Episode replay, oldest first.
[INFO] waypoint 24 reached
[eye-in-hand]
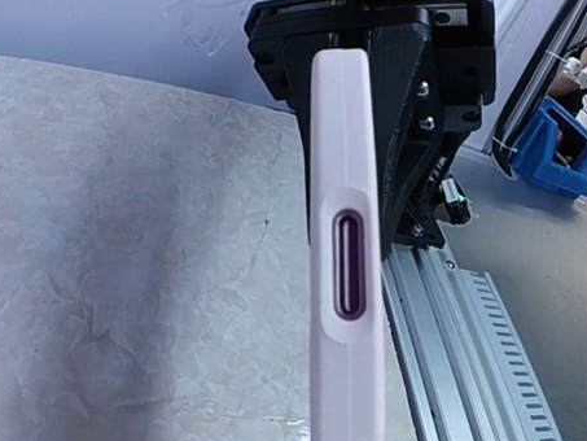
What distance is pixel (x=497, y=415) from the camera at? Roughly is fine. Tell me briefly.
Depth: 0.29 meters.
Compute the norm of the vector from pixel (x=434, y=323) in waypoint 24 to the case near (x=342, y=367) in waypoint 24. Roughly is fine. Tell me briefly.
roughly 0.31 meters
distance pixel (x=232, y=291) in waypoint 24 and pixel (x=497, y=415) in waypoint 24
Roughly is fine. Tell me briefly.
Roughly 0.22 meters.
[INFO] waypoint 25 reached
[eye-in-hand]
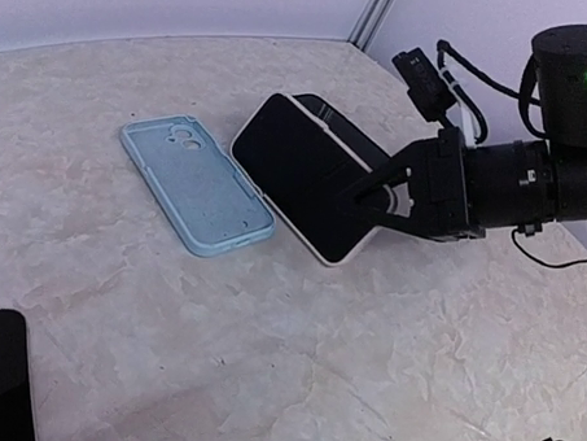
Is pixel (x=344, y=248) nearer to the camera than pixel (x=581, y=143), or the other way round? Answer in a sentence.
The closer one is pixel (x=581, y=143).
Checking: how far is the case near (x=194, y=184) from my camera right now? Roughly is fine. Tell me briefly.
0.36 meters.
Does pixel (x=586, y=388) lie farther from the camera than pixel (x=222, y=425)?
Yes
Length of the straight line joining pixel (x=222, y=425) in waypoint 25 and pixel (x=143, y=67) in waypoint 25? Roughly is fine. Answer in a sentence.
I get 0.39 meters.
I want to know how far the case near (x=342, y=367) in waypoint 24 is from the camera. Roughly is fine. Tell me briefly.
Around 0.07 meters.
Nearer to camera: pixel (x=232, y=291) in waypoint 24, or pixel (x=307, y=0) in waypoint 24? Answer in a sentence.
Pretty sure it's pixel (x=307, y=0) in waypoint 24.
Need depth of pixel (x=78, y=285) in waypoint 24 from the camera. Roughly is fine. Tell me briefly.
0.28 meters or so.
